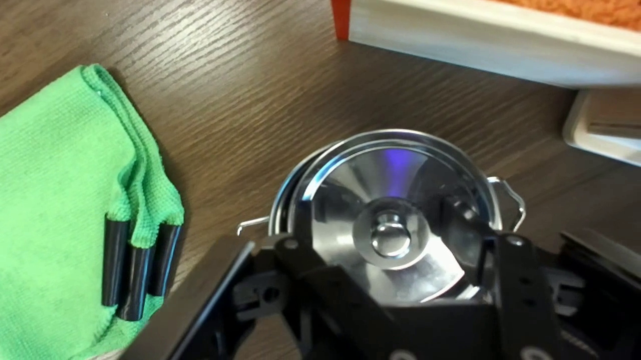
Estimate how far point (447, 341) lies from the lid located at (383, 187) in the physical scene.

That's roughly 0.103 metres.

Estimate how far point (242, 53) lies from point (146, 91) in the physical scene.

That's roughly 0.060 metres.

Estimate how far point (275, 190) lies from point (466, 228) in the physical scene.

That's roughly 0.111 metres.

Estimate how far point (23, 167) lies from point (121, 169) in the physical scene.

That's roughly 0.059 metres.

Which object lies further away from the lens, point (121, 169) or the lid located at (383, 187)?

That's point (121, 169).

